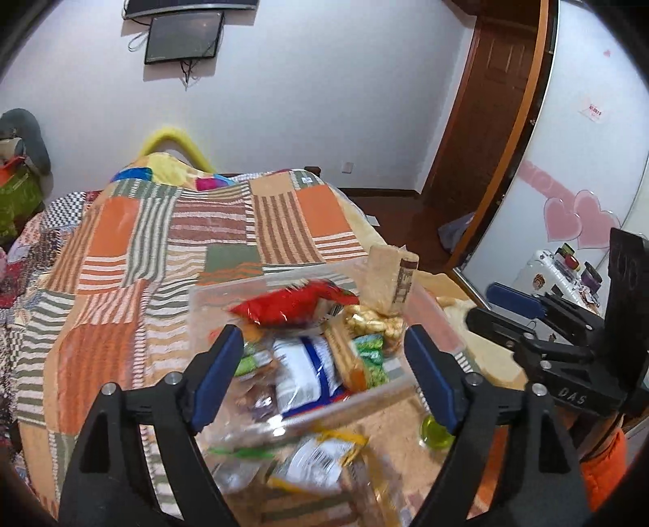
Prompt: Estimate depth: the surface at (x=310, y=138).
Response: 150.7 cm.

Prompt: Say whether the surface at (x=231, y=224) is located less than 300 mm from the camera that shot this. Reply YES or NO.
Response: NO.

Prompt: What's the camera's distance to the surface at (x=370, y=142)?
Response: 172.2 cm.

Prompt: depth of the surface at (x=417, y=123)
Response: 174.9 cm.

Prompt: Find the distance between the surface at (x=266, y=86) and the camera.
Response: 114.2 cm.

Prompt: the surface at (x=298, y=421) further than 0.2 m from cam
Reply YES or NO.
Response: NO.

